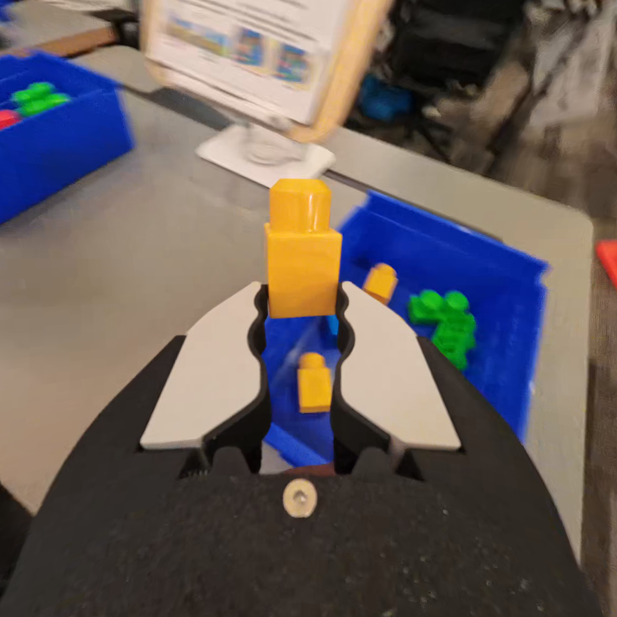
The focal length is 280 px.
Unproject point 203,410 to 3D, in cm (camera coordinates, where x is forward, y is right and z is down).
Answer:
(6.8, -2.6, 2.5)

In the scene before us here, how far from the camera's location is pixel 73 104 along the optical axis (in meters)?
0.399

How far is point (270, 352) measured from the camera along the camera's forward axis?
0.916ft

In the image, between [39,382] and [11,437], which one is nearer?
[11,437]

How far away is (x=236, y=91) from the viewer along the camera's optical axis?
0.375 m

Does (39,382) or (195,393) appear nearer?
(195,393)

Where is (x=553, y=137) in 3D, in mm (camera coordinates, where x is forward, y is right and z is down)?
(2121, 1849, -1295)

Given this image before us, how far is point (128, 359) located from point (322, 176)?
1.422ft

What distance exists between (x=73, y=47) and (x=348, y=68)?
33.77 inches

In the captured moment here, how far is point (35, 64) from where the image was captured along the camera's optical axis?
1.583 ft

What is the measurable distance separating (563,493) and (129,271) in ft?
1.823

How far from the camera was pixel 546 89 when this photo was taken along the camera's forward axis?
1163 mm

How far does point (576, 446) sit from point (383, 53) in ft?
7.557

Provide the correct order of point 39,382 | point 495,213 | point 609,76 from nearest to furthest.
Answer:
point 39,382, point 495,213, point 609,76

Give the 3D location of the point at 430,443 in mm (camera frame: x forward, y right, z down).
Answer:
(63, 27, 30)

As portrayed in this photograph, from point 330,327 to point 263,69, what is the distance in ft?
1.120

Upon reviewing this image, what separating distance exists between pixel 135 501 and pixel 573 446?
16.36 inches

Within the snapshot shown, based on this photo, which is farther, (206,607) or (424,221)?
(424,221)

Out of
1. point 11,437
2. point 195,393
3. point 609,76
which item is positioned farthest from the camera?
point 609,76

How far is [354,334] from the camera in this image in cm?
9.4

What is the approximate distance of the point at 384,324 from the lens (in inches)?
3.90

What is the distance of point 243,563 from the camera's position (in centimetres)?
4.2

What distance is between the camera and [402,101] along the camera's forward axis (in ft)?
6.054
